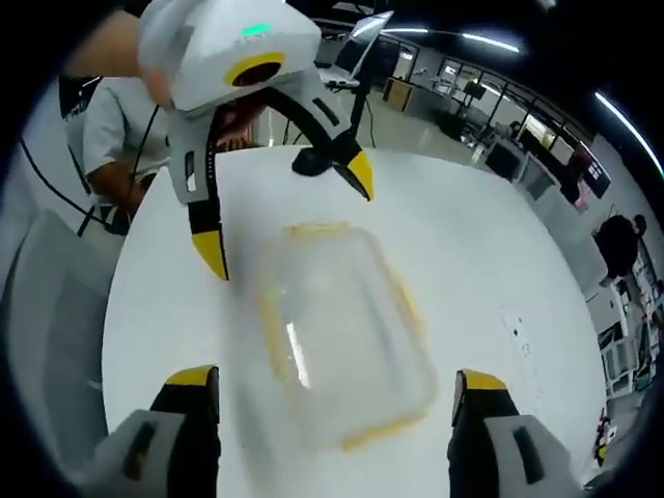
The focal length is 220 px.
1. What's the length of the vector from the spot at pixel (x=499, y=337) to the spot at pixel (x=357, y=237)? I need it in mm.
266 millimetres
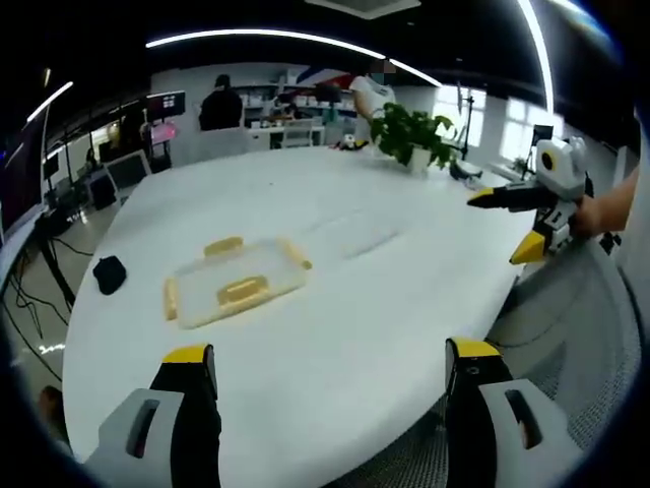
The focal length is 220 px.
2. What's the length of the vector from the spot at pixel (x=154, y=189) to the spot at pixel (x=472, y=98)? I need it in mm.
2595 millimetres
